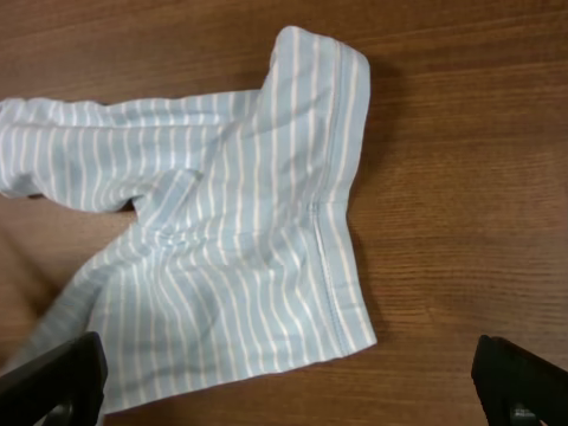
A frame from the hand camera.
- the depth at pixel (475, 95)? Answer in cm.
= 21.1
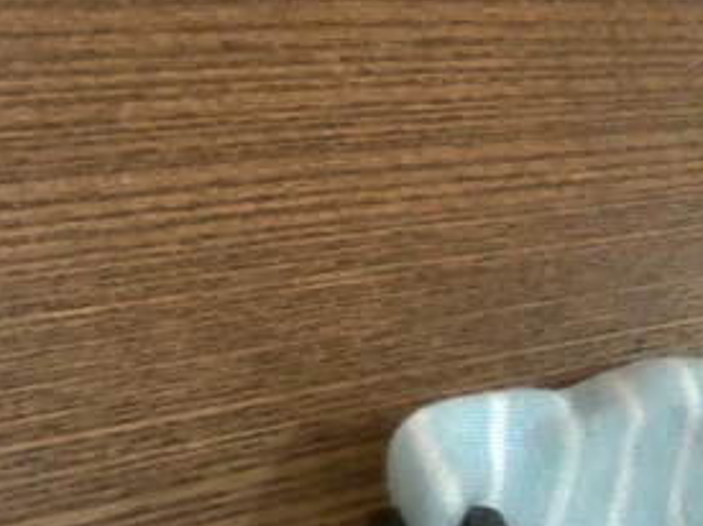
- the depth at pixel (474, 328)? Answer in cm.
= 11.6
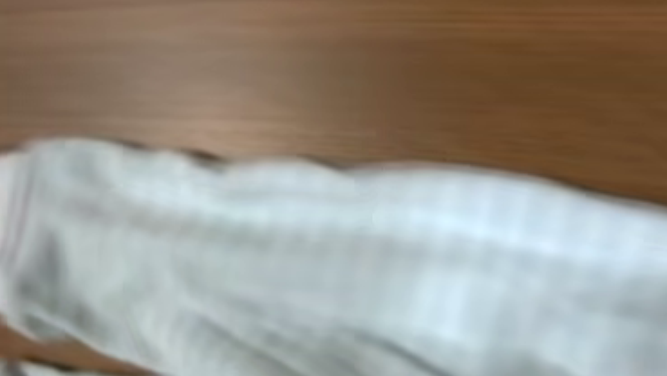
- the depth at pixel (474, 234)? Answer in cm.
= 17.7
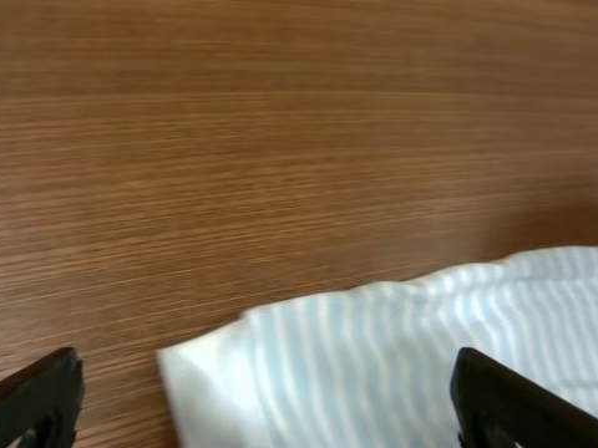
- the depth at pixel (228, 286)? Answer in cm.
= 16.5
